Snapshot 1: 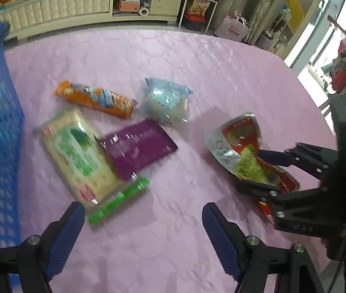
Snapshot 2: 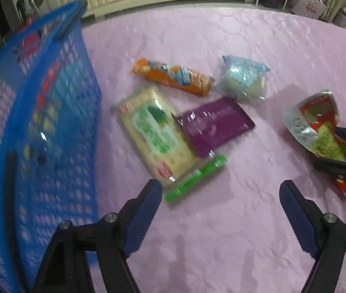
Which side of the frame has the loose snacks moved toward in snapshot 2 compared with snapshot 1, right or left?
right

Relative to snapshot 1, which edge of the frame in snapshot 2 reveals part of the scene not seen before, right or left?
left

